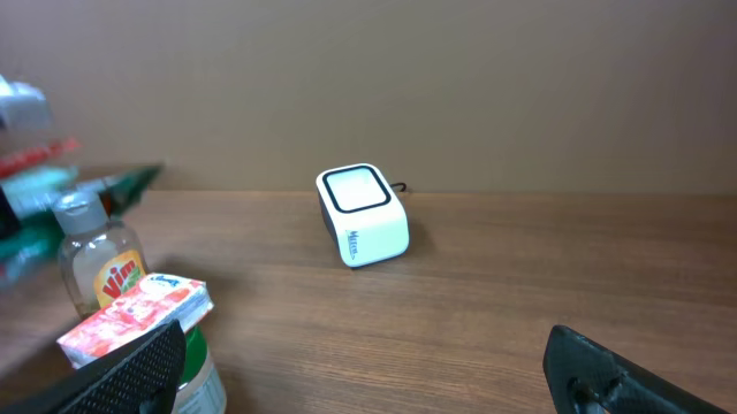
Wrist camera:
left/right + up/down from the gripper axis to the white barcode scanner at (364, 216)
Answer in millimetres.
3 millimetres left; 124 millimetres down.

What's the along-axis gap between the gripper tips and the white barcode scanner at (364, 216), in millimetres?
Around 325 millimetres.

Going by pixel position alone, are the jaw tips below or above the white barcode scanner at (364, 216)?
Below.

